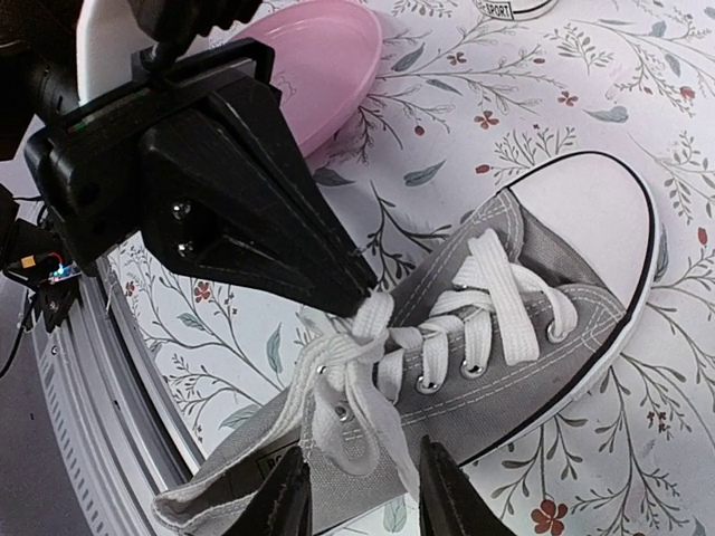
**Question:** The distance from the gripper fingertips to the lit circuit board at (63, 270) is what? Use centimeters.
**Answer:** About 39.0cm

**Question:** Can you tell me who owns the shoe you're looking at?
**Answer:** I can't tell who owns the shoe from this picture.

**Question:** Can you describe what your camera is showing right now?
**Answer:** I see a grey canvas shoe with white laces lying on a floral-patterned surface, with black gripper parts at the laces and a pink container behind.

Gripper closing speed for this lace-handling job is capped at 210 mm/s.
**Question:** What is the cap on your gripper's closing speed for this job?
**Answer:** My gripper's closing speed is capped at 210 mm/s.

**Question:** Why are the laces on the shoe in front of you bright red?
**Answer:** The laces aren't red; they are white.

